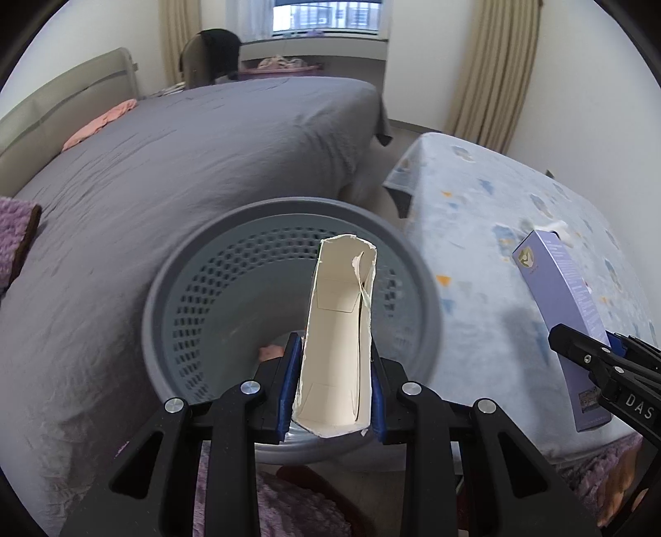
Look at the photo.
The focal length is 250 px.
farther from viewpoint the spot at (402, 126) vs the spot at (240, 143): The spot at (402, 126).
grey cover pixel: (186, 165)
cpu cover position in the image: Can't see any cpu cover.
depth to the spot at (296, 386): 0.086 metres.
